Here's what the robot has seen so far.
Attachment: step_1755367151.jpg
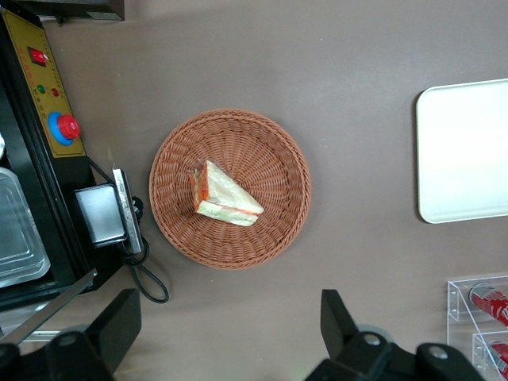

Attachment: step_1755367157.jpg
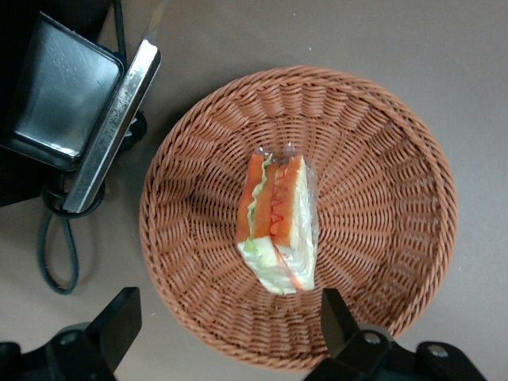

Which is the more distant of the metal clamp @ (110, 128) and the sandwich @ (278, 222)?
the metal clamp
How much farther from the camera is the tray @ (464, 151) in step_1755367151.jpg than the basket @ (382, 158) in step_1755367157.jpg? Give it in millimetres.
288 millimetres
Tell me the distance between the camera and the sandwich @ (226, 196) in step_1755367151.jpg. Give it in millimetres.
around 508 millimetres
